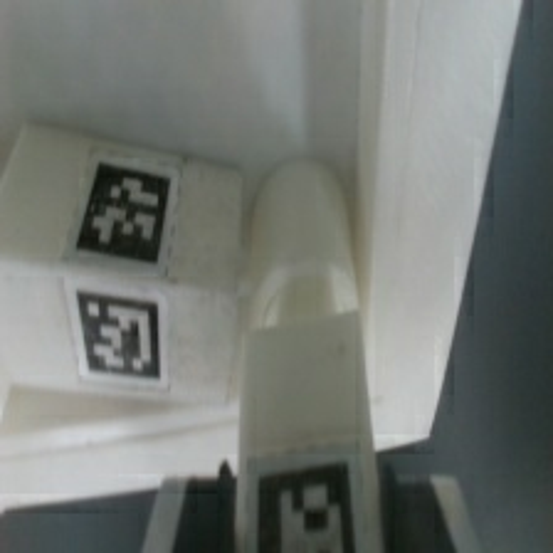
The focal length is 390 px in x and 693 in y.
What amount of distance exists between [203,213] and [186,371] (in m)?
0.026

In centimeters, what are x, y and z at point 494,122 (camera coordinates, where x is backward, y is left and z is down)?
(-8.8, -4.8, -1.9)

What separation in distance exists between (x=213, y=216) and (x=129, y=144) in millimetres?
28

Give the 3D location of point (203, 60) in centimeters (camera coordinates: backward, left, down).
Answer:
(-10.5, 2.1, -3.2)

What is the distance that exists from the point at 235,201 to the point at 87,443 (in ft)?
0.234

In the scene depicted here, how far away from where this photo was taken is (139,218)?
102mm

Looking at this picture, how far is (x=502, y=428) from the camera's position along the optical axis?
20.5cm

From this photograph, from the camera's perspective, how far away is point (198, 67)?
10.5 centimetres

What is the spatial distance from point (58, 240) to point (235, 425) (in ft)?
0.209

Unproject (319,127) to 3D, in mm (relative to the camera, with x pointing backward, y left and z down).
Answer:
(-115, -12, -24)

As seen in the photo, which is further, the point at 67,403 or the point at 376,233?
the point at 67,403

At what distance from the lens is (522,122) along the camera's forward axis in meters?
0.124

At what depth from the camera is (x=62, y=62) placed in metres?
0.102

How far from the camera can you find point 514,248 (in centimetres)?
14.9

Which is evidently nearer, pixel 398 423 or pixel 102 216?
pixel 102 216

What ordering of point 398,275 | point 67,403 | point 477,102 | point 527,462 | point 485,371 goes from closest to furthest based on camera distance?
point 477,102
point 398,275
point 67,403
point 485,371
point 527,462

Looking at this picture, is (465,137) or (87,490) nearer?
(465,137)

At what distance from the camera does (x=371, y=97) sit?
94mm

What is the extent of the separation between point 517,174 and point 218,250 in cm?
10.3

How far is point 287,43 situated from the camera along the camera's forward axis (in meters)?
0.104

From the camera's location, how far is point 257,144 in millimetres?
116

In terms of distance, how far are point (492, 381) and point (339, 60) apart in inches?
5.18

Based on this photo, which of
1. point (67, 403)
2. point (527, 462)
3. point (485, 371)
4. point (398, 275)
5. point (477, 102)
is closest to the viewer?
point (477, 102)
